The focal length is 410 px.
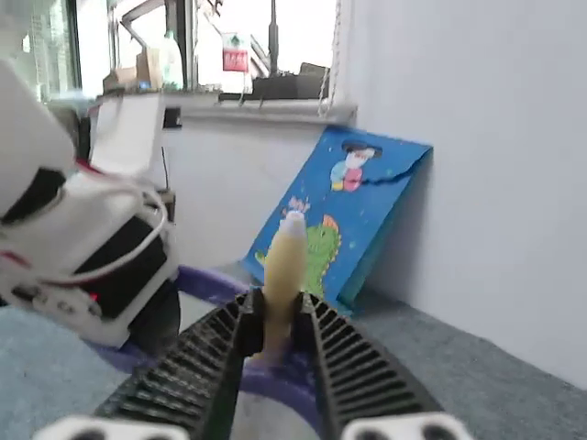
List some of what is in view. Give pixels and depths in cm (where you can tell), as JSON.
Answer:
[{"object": "cream-coloured stick", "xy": [282, 260]}, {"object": "blue cartoon folder", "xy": [354, 214], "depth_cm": 52.9}, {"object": "window ledge", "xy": [267, 108]}, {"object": "white wall", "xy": [477, 182], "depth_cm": 46.9}]

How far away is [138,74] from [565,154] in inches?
59.12

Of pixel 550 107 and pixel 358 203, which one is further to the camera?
pixel 358 203

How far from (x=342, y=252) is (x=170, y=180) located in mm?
898

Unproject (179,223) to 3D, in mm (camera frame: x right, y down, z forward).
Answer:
(-371, 9, 1244)

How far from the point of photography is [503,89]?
17.20 inches

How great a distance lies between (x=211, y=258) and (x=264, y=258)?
1.665 feet

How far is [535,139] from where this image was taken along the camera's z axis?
416 millimetres

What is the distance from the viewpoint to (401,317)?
1.734 ft

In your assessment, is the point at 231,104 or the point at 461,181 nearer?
the point at 461,181

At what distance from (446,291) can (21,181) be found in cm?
47.8

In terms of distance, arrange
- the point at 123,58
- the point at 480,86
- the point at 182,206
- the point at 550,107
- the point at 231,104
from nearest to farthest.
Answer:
the point at 550,107 < the point at 480,86 < the point at 231,104 < the point at 182,206 < the point at 123,58

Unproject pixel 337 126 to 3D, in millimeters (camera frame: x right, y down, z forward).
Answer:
(52, -142, 627)

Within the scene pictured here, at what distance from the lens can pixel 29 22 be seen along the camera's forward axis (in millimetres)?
2274

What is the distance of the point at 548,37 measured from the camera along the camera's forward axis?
40.0cm

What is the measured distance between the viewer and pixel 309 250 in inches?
21.85

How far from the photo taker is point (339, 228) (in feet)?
1.760

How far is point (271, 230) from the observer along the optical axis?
0.628 meters
